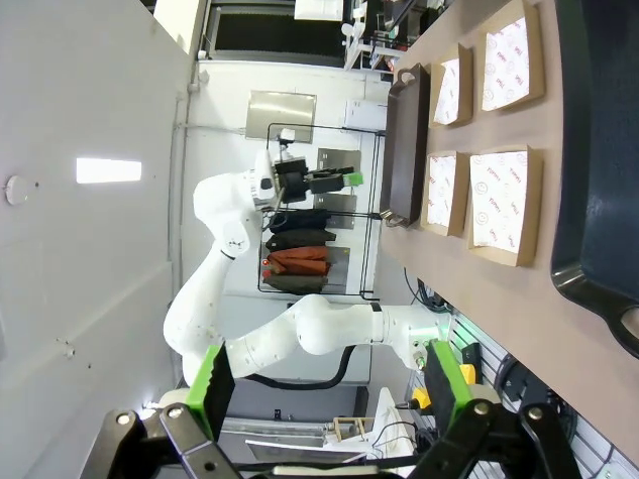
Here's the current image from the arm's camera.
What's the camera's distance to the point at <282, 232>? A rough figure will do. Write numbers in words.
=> four hundred thirteen centimetres
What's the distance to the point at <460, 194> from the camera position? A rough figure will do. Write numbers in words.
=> fifty-eight centimetres
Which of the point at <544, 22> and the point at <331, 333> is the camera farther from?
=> the point at <331, 333>
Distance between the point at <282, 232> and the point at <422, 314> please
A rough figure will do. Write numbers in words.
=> three hundred twenty-seven centimetres
